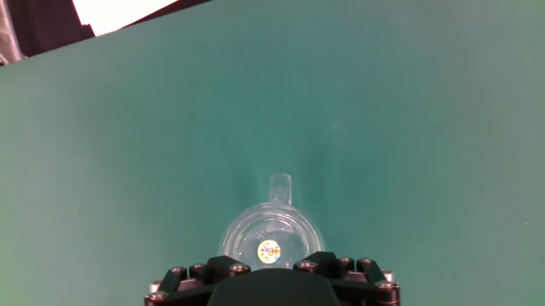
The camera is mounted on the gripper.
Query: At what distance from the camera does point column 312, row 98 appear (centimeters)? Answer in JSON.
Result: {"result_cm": 38.4}
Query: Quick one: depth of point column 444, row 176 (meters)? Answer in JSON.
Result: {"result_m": 0.386}
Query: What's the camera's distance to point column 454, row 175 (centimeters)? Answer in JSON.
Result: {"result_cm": 38.6}
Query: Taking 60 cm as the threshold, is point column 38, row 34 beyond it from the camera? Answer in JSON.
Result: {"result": false}
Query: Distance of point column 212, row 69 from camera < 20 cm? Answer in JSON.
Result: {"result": false}
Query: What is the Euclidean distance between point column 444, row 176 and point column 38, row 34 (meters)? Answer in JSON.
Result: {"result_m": 0.430}
